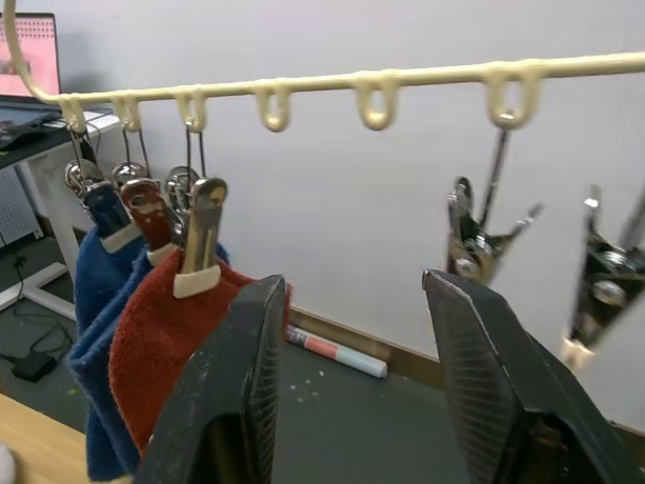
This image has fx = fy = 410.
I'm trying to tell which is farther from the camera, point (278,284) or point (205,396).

point (278,284)

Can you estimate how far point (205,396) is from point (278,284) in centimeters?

4cm

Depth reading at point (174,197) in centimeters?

18cm

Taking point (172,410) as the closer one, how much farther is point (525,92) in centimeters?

4cm

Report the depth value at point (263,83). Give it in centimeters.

13cm

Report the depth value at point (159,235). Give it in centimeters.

20cm

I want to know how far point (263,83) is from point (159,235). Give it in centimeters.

10cm

